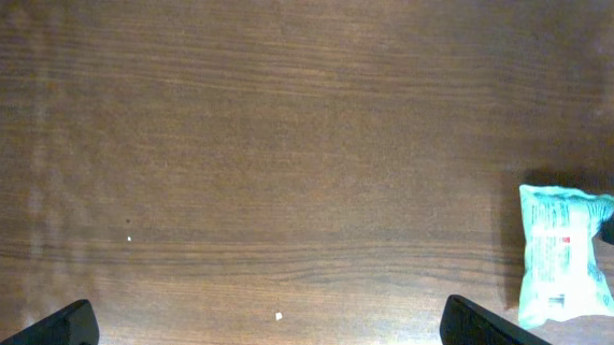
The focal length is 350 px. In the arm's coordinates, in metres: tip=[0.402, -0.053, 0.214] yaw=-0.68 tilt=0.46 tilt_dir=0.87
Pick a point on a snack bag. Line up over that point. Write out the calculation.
Snack bag: pixel (566, 291)
Spot straight below the gripper: (269, 231)
Gap right in the picture ≈ 0.252 m
Gap up in the picture ≈ -0.046 m
Picture right, in the arm's axes = (cos(yaw), sin(yaw)) = (cos(-0.68), sin(-0.68)) = (0.778, -0.629)
Picture up, in the arm's axes = (-sin(yaw), cos(yaw)) = (0.629, 0.778)
Move = gap right × picture right + gap up × picture up = 0.252 × (0.778, -0.629) + (-0.046) × (0.629, 0.778) = (0.167, -0.194) m
Target = tip + move = (0.402, -0.053) + (0.167, -0.194) = (0.569, -0.247) m
Length of the move = √(0.167² + (-0.194)²) = 0.256 m
Lined up before moving (within 0.02 m)? 0.256 ≥ 0.02, so no
